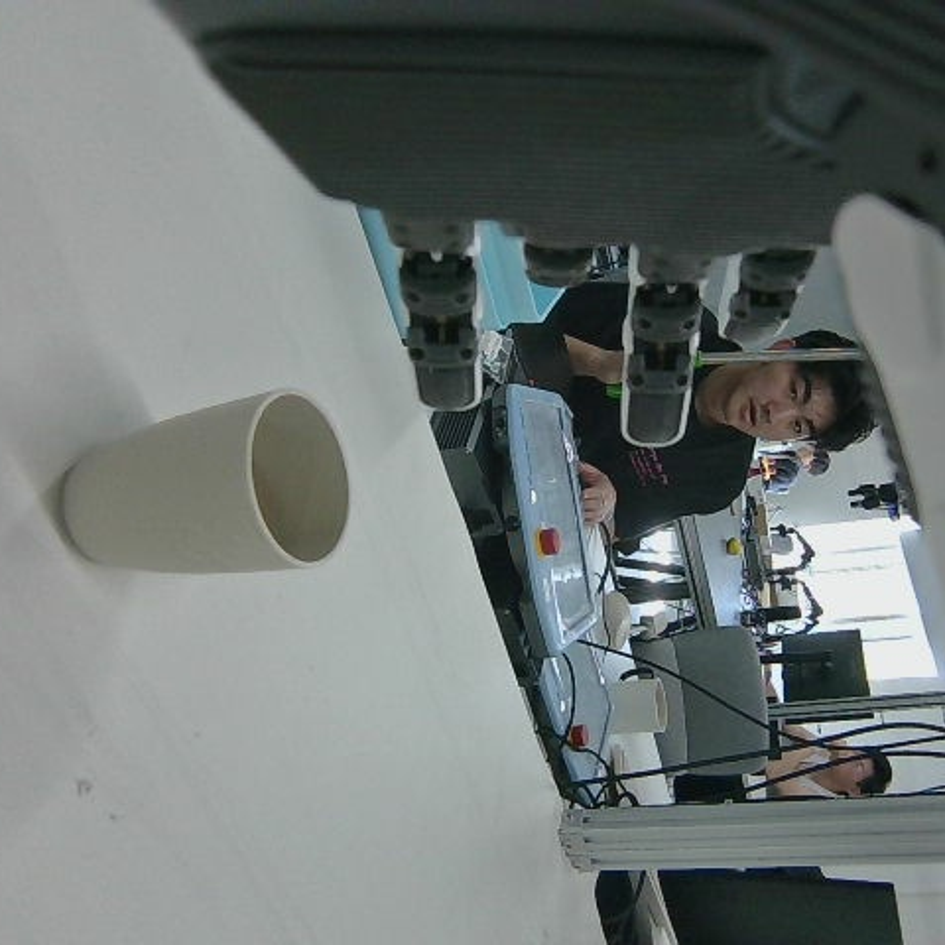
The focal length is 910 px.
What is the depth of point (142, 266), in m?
0.468
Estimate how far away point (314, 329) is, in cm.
62.3
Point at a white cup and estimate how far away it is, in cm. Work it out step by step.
Location: (229, 487)
Opposite edges: (185, 415), (224, 571)
Size in pixels = sqrt((224 - 185)^2 + (571 - 415)^2) = 161 px
True size ≈ 6.8 cm
Distance = focal length * true size / size in pixels = 910 * 6.8 / 161 = 38.4 cm
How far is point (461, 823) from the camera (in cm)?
73.9
